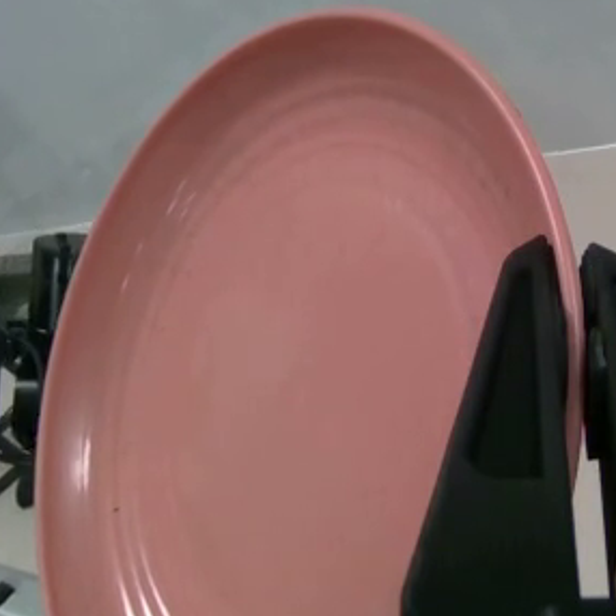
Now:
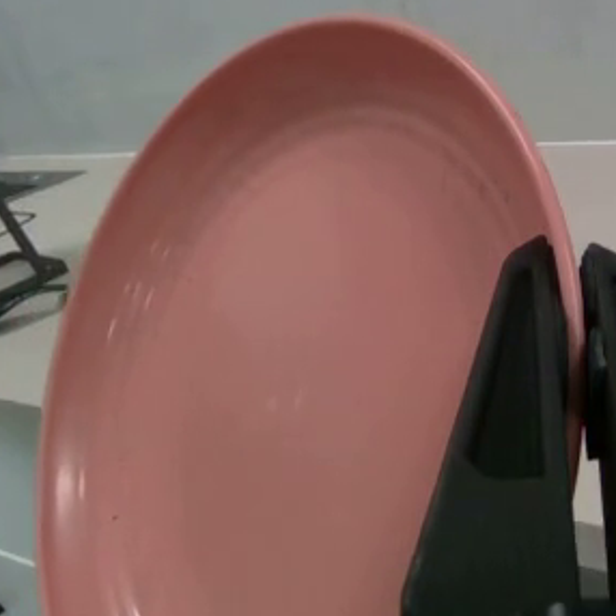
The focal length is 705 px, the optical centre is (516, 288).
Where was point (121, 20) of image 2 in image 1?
[100, 89]
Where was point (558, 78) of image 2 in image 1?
[554, 84]
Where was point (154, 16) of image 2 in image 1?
[129, 80]
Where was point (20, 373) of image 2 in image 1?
hidden
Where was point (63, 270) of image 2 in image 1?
hidden
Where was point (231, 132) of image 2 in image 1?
moved
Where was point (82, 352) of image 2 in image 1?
moved
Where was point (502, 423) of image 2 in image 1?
on the gripper
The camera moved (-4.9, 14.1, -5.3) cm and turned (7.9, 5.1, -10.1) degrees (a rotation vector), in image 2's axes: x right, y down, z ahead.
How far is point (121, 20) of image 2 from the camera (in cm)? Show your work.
Match in image 1: (100, 89)
Lens distortion: small
Corrected for the turn = (100, 89) rotated by (-7.9, -5.1, 10.1) degrees = (63, 106)
Parallax in y = 106 - 20 = 86 px
Pixels from centre = 106 - 288 = -182 px
Depth = (focal length · move down - pixels from centre · move ahead) / parallax = (705 · 14.1 - (-182) · (-5.3)) / 86 = (9940.5 - 964.6) / 86 = 8975.9 / 86 = 104.4 cm
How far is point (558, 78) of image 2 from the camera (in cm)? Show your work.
Match in image 1: (554, 84)
Lens distortion: small
Corrected for the turn = (554, 84) rotated by (-7.9, -5.1, 10.1) degrees = (517, 190)
Parallax in y = 190 - 78 = 112 px
Pixels from centre = 190 - 288 = -98 px
Depth = (focal length · move down - pixels from centre · move ahead) / parallax = (705 · 14.1 - (-98) · (-5.3)) / 112 = (9940.5 - 519.4) / 112 = 9421.1 / 112 = 84.1 cm
